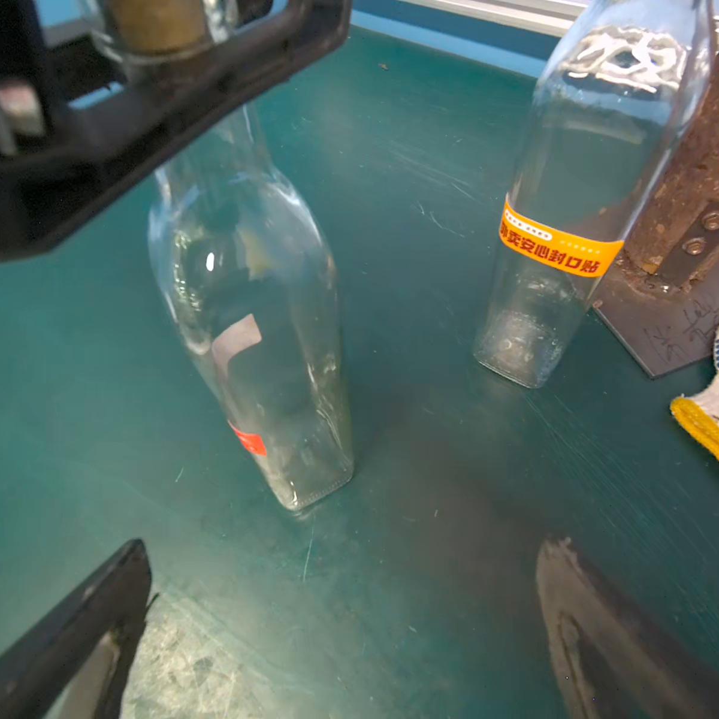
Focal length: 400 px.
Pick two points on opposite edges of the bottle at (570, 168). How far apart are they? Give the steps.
Real size ~ 5.5 cm
Edges: (525, 143), (641, 207)
Apparent size = sqrt((641 - 525)**2 + (207 - 143)**2) = 132 px
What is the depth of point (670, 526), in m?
0.235
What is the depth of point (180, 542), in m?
0.270
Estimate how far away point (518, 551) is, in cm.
24.0
